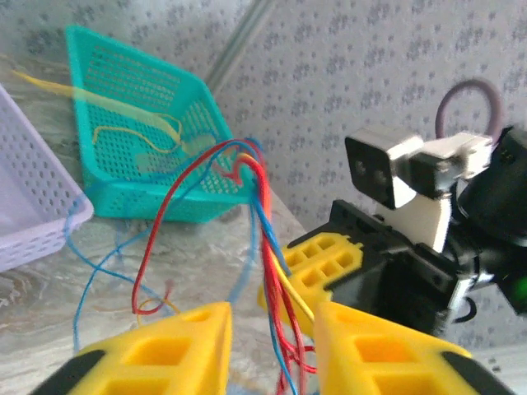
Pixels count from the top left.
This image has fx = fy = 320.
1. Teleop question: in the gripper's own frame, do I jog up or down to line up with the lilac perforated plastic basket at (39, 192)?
down
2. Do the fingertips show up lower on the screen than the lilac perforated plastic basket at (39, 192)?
yes
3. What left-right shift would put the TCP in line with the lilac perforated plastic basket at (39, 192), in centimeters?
27 to the left
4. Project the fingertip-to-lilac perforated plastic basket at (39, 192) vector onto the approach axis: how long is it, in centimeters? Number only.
26
